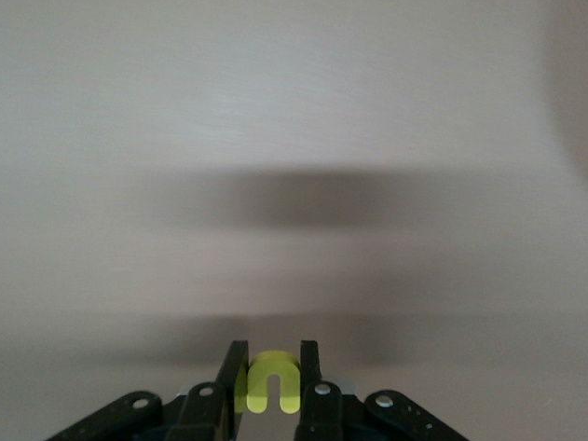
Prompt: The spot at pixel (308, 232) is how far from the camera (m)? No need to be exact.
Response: It's 0.18m away.

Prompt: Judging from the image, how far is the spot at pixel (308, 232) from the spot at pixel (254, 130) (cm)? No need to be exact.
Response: ~6cm

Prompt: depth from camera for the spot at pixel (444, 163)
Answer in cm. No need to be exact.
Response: Around 18cm.

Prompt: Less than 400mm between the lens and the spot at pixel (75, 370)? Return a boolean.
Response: True

